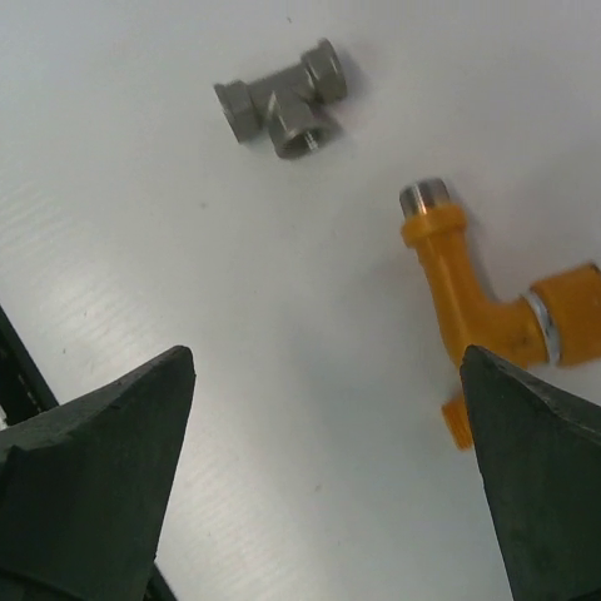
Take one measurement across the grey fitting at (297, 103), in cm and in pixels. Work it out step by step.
True size ≈ 5.3 cm
Endpoints: (233, 131), (345, 83)
Apparent size = √((345 - 233)² + (131 - 83)²) = 122 px
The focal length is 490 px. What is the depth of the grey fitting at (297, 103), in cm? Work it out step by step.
Distance = focal length × true size / apparent size = 490 × 5.3 / 122 = 21.3 cm
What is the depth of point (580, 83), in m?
0.227
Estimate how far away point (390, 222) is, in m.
0.220
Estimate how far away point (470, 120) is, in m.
0.225
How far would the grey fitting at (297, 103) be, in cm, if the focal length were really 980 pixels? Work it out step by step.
Distance = focal length × true size / apparent size = 980 × 5.3 / 122 = 42.6 cm
